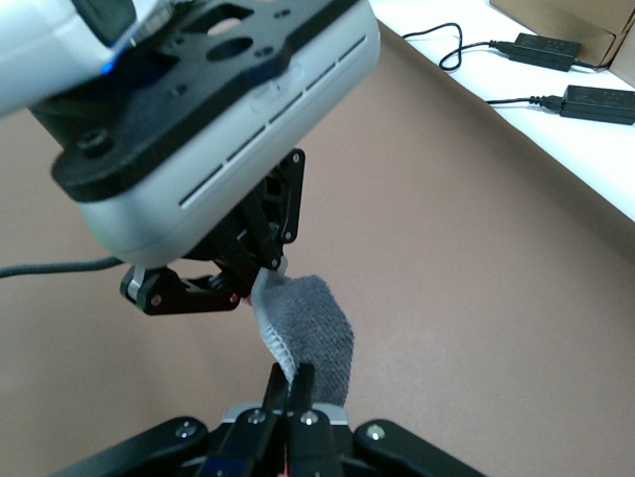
Input: Give me the range from the camera to the grey cloth at (314, 338).
Output: About 16.1 cm
Input: camera distance: the point at (169, 445) less than the point at (29, 136)? Reply YES or NO.
Output: YES
Input: How far from the camera would you say the point at (516, 49) is?
Output: About 74.5 cm
Input: Which of these two is further from the camera: the point at (530, 333), the point at (517, 172)?
Output: The point at (517, 172)
Input: From the camera, how far is the point at (227, 382)?
Output: About 49.8 cm
Input: How far away from the viewer does the point at (17, 32) sit?
Output: About 9.6 cm
Input: Using depth, how far is the grey cloth at (314, 338) from the point at (169, 445)?
Output: About 7.0 cm
